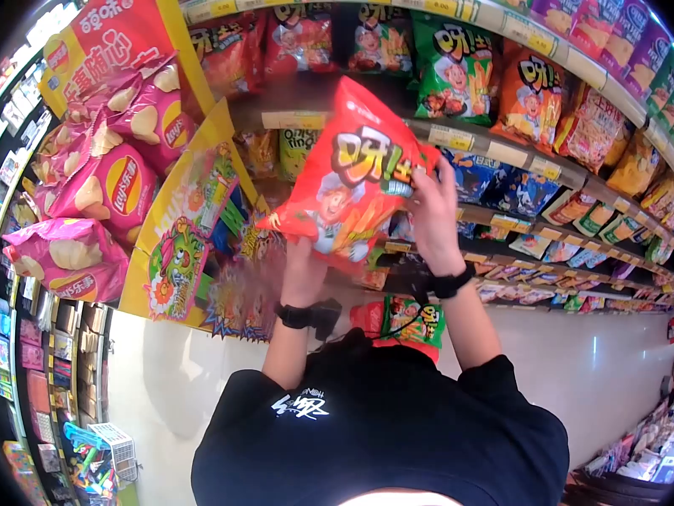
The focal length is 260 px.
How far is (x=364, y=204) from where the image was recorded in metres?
0.29

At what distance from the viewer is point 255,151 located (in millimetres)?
573

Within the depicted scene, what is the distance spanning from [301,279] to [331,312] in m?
0.08

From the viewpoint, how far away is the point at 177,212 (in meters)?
0.31

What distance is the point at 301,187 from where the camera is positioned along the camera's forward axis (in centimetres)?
31.5

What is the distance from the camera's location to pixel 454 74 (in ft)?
1.03

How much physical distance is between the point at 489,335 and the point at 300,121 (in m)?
0.47

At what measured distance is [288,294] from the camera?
14.80 inches

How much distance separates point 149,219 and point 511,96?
60.8cm

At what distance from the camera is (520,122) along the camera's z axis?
340 millimetres

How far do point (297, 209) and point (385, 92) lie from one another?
15.47 inches

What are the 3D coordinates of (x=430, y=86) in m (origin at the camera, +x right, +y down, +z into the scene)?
(0.152, -0.275, 0.343)

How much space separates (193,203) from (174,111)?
0.15m

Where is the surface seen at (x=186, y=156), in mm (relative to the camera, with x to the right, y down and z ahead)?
(-206, -132, 293)

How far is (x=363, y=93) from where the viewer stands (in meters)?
0.26

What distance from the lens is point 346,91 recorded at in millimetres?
254

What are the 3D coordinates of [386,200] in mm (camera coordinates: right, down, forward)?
(57, -61, 292)

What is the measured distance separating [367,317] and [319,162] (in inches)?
33.18

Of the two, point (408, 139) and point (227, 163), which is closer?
point (408, 139)
